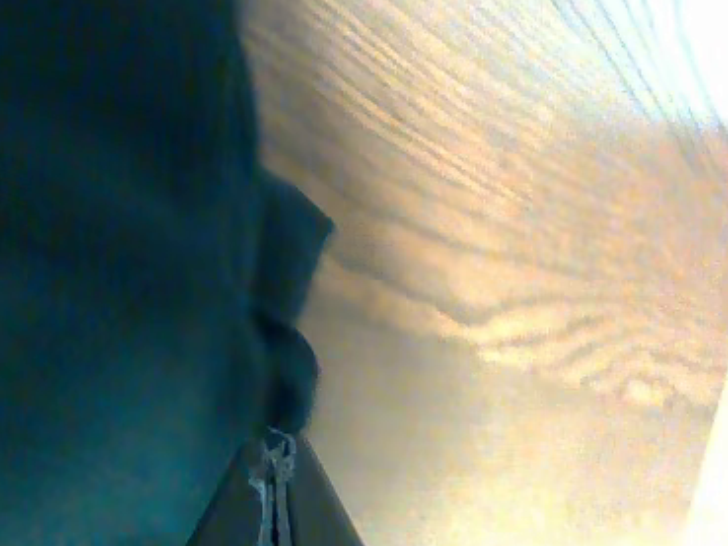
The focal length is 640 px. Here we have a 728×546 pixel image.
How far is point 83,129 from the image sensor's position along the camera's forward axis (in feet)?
0.57

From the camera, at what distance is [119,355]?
0.18m

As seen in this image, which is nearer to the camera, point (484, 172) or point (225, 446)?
point (225, 446)

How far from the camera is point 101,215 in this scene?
0.17 m

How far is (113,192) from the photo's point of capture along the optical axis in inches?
7.02

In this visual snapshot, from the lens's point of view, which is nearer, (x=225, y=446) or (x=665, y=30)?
(x=225, y=446)

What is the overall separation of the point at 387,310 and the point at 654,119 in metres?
0.29

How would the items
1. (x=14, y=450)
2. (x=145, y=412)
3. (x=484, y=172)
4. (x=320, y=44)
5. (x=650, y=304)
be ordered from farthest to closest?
(x=650, y=304)
(x=484, y=172)
(x=320, y=44)
(x=145, y=412)
(x=14, y=450)

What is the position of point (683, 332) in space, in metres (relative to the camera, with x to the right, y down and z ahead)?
(0.280, 0.052, 0.614)

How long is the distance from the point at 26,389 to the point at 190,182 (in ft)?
0.26

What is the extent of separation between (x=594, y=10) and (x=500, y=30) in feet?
0.32

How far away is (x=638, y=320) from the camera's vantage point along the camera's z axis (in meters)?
0.53

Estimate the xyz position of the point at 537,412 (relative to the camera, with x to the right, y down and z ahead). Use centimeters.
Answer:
(10.9, 9.0, 43.3)

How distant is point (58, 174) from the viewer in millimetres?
166

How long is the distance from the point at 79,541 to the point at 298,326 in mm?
113

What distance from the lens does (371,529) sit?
325mm

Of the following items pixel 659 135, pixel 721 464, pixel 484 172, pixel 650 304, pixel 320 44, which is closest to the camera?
pixel 320 44

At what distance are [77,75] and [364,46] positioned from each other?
125 millimetres

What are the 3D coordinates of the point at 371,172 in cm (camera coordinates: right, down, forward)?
(0.2, -4.3, 27.7)

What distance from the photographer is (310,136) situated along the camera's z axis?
24.7 centimetres

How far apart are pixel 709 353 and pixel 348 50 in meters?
0.57

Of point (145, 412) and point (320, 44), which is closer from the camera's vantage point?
point (145, 412)

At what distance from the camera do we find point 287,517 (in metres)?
0.07
